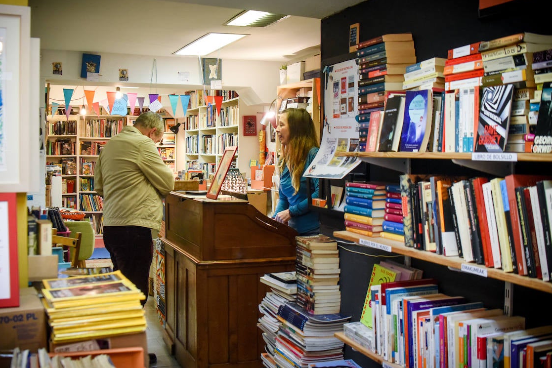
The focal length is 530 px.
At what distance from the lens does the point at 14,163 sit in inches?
69.5

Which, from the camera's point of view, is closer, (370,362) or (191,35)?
(370,362)

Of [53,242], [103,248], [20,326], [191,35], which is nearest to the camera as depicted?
[20,326]

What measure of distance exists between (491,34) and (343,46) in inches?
40.8

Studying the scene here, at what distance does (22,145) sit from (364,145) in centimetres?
142

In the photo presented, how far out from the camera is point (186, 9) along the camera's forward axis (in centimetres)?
421

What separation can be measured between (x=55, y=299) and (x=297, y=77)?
14.8 feet

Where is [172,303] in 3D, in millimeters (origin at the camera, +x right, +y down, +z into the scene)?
(-792, 917, 3992)

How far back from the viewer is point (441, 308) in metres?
1.93

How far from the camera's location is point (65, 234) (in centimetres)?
401

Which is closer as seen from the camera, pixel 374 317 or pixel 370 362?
pixel 374 317

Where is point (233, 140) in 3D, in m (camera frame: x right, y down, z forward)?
(-0.59, -0.62, 7.40)

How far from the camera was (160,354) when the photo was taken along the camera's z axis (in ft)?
13.1

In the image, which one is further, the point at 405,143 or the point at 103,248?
the point at 103,248

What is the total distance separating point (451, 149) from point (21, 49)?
1.53m

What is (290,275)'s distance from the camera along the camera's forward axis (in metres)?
3.01

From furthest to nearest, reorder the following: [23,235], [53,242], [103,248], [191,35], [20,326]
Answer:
[103,248] > [191,35] > [53,242] > [23,235] > [20,326]

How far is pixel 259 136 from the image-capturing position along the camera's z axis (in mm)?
7154

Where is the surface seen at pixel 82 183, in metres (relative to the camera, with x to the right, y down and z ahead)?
(-3.49, -0.02, 9.33)

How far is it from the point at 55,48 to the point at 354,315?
4.93 meters

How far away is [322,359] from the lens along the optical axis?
2.62 m

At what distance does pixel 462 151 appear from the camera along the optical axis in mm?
1811

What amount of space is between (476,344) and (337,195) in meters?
1.35
